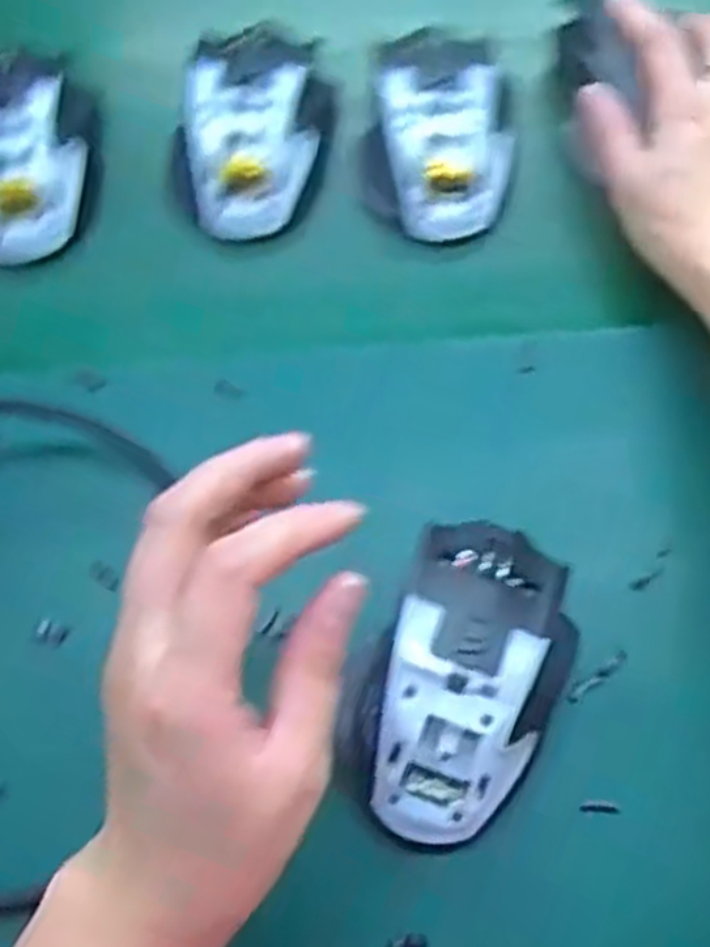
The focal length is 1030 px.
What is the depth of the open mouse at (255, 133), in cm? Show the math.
Endpoints: (255, 24), (255, 241)
Actual span ≈ 10.4 cm
Apparent span = 241 - 24 = 217 px
Depth = focal length × actual span / apparent span = 1030 × 10.4 / 217 = 49.4 cm
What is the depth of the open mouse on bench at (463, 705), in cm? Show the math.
Endpoints: (526, 535), (397, 840)
Actual span ≈ 12.2 cm
Apparent span = √((526 - 397)² + (840 - 535)²) = 331 px
Depth = focal length × actual span / apparent span = 1030 × 12.2 / 331 = 38.0 cm
